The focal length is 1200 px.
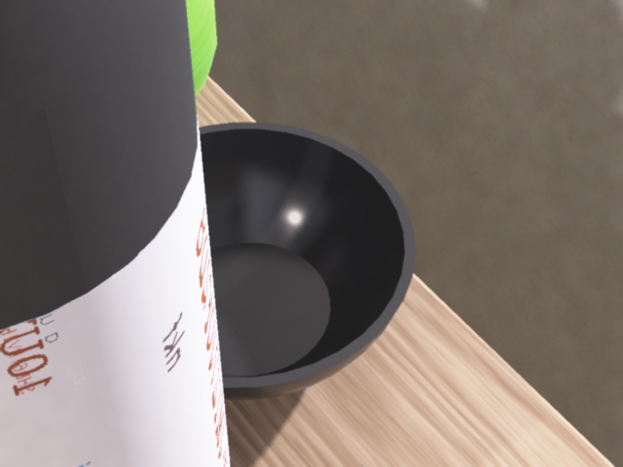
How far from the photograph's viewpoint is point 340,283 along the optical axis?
352 mm

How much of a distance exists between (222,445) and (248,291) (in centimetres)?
10.7

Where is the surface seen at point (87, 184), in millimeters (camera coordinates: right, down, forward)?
(-29, -6, 155)

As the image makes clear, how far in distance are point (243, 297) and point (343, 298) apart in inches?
1.15

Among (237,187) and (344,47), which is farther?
(344,47)

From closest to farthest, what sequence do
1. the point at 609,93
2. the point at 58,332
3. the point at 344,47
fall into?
the point at 58,332 < the point at 609,93 < the point at 344,47

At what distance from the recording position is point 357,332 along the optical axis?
1.085 ft

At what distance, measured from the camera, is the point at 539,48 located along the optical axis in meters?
0.747

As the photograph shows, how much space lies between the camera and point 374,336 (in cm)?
30.8

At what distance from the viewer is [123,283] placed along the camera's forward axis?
0.174 metres

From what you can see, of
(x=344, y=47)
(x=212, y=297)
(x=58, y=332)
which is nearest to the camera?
(x=58, y=332)

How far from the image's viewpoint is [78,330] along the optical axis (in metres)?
0.173

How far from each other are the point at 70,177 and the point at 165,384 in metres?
0.060

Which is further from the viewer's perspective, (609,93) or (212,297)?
(609,93)

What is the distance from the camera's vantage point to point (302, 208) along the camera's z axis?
362mm

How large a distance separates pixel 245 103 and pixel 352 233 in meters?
0.807

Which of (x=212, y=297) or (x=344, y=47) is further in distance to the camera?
(x=344, y=47)

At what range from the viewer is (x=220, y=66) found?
1.154 meters

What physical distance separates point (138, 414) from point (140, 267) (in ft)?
0.113

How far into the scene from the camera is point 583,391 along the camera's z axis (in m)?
0.896

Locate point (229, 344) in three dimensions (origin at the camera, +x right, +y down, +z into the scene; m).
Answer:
(-0.023, 0.032, 0.341)

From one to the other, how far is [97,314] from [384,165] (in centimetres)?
81.6

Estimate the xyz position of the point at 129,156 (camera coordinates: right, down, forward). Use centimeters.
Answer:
(-2.4, -1.0, 16.0)
